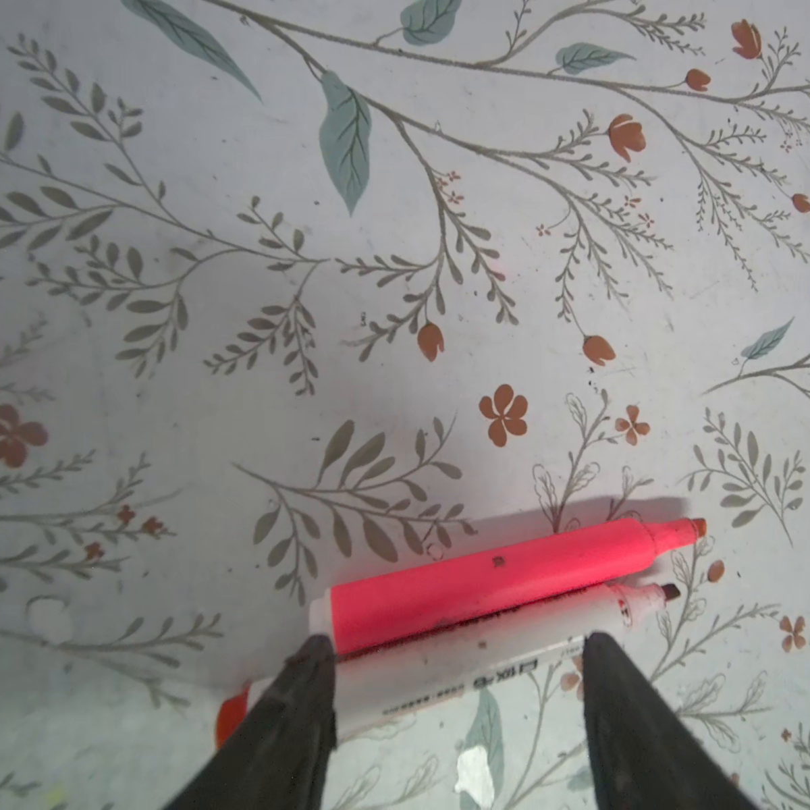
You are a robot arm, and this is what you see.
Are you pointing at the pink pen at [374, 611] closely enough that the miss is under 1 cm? nope
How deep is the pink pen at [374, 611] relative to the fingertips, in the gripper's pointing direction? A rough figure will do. 0.02 m
